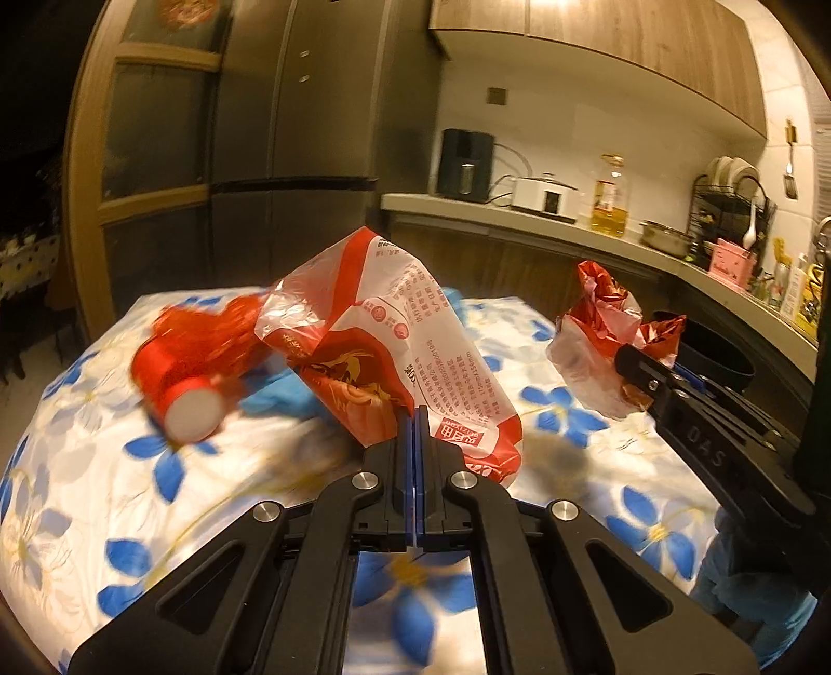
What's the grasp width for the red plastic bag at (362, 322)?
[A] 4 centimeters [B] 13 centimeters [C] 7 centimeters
[C] 7 centimeters
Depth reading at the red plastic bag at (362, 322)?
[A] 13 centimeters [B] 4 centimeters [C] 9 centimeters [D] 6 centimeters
[A] 13 centimeters
